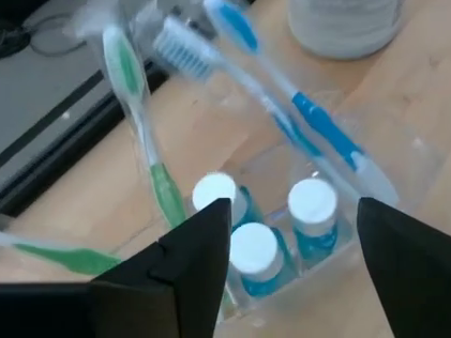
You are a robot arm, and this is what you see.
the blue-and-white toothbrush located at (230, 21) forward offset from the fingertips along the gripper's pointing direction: 2.4 inches
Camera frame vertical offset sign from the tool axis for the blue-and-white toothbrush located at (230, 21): up
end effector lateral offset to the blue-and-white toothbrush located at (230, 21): left: 0.9 inches
